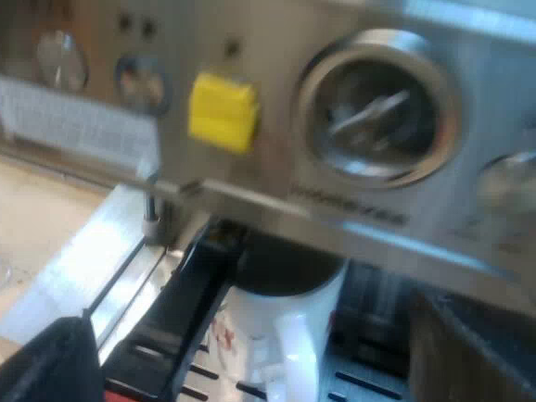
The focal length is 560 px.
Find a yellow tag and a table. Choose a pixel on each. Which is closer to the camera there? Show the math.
Yellow tag: at (221, 110), depth ≈ 16.5 cm
Table: at (27, 212), depth ≈ 51.9 cm
Compare the depths: 16.5 < 51.9
Closer: yellow tag
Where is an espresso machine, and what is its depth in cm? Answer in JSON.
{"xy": [277, 55], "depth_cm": 15.0}
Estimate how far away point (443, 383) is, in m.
0.097
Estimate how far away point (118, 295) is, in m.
0.396
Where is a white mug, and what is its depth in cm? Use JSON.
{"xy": [282, 323], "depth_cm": 27.9}
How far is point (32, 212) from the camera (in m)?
0.519
